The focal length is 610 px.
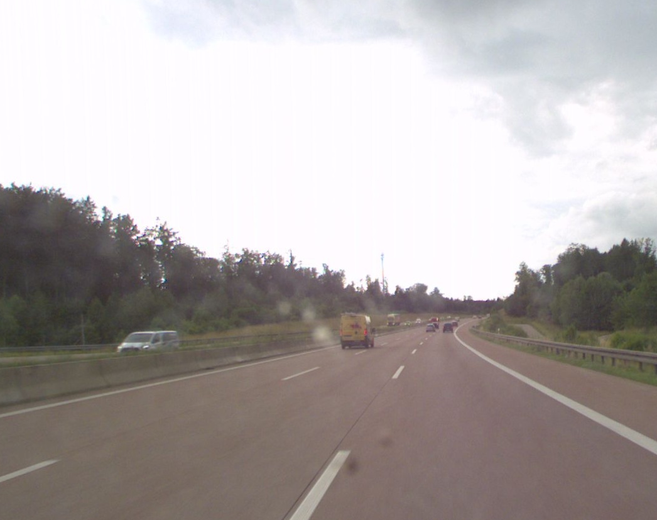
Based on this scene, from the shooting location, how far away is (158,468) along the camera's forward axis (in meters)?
7.16

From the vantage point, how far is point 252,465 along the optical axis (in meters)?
6.89

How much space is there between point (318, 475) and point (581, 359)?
64.9 feet

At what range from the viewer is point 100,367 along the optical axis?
60.5ft

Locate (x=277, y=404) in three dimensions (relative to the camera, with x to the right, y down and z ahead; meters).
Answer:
(-0.99, 2.99, 12.77)

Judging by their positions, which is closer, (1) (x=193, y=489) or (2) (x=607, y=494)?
(2) (x=607, y=494)

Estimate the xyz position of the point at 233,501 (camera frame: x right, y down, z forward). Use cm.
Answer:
(-83, 215, 549)

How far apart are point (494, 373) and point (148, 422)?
12257mm

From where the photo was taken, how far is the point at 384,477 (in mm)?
6061

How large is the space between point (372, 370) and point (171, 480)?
16.6m

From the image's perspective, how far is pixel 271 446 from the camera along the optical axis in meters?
8.13

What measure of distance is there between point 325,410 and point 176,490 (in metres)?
5.72

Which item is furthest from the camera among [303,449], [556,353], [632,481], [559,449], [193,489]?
[556,353]

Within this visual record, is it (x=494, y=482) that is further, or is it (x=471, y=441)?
(x=471, y=441)

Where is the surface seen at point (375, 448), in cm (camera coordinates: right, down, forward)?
(63, 237, 759)

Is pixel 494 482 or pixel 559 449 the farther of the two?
pixel 559 449

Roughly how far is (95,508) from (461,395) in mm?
9198

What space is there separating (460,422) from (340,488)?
4271 millimetres

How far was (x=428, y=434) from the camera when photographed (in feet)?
27.8

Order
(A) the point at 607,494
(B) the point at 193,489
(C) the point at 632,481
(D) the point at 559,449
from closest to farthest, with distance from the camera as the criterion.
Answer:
1. (A) the point at 607,494
2. (C) the point at 632,481
3. (B) the point at 193,489
4. (D) the point at 559,449

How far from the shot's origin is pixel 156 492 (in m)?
5.97

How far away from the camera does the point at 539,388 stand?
1414 centimetres

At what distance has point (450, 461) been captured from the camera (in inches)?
261
